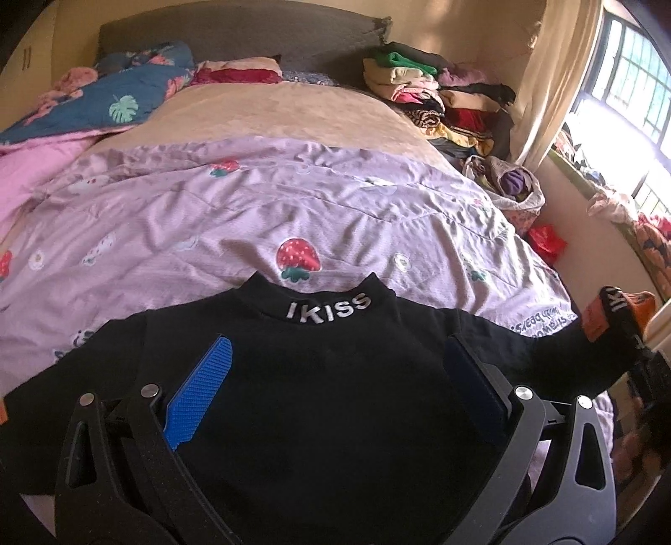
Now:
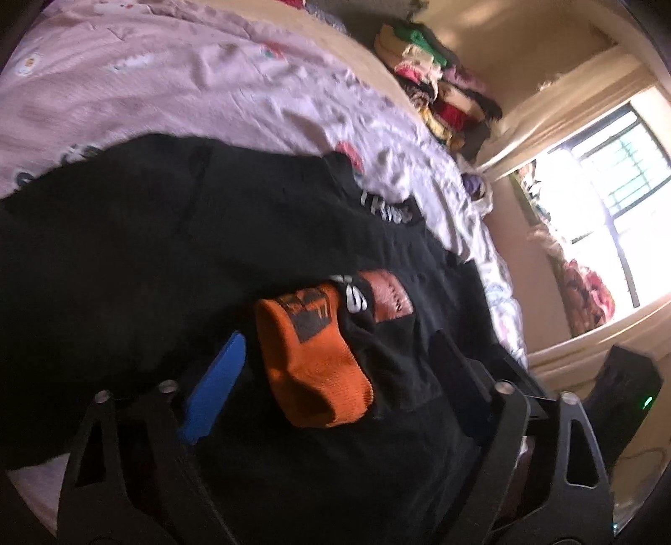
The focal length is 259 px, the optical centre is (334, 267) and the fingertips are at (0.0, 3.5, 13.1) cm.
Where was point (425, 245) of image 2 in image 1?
[394, 326]
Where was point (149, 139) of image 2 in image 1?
[107, 326]
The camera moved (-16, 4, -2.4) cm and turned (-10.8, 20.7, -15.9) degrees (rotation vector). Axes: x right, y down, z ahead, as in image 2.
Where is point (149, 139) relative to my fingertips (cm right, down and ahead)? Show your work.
In image 1: (107, 326)
Lens distortion: too large to triangulate
Estimated depth ≈ 11.1 cm
Right of the camera ≈ -11.1 cm
Down from the camera ≈ -7.7 cm
Offset = (right, down, depth) - fingertips = (-11.1, -7.7, 11.1) - (0.0, 3.5, 13.1) = (-11.1, -11.2, -2.0) cm
Between the fingers? no
